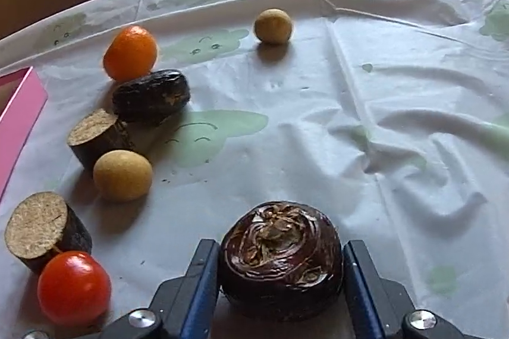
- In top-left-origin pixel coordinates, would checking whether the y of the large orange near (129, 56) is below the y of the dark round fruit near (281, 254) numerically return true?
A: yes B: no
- A
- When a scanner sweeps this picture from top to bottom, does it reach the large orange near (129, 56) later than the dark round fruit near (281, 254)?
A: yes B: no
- B
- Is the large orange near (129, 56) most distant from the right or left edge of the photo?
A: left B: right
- B
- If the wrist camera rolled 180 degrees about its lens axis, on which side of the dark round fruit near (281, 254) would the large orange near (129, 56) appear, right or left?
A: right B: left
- A
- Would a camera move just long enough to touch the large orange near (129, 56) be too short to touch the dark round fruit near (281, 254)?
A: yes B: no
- B
